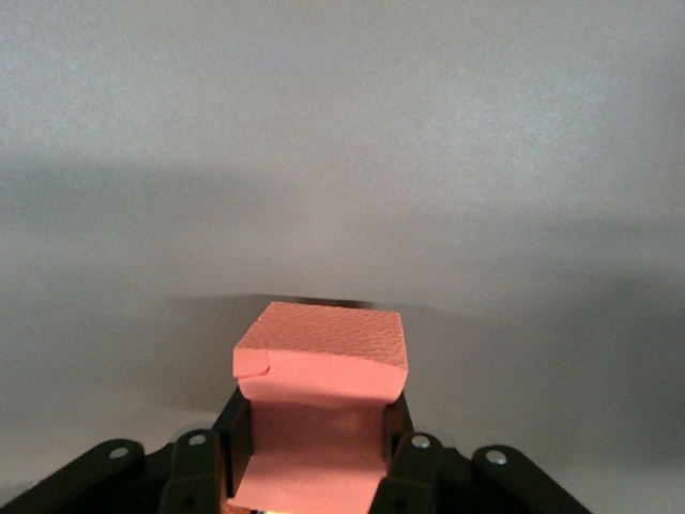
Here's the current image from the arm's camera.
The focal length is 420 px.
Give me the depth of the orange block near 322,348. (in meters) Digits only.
0.141
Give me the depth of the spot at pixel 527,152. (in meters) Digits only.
0.201
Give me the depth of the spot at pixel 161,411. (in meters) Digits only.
0.220
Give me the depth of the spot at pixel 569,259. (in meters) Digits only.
0.214
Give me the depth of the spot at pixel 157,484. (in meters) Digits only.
0.105
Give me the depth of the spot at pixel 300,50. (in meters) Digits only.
0.185
